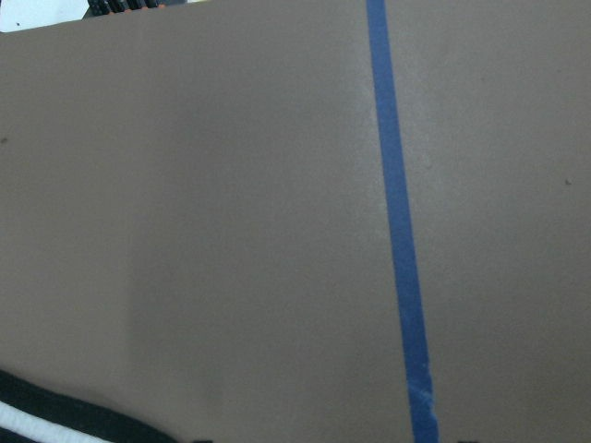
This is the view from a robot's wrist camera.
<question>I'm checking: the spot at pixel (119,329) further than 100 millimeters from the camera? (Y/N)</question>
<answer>Y</answer>
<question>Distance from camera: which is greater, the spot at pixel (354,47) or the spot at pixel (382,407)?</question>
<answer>spot at pixel (354,47)</answer>
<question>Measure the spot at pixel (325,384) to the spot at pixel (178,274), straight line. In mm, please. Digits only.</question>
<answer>86</answer>
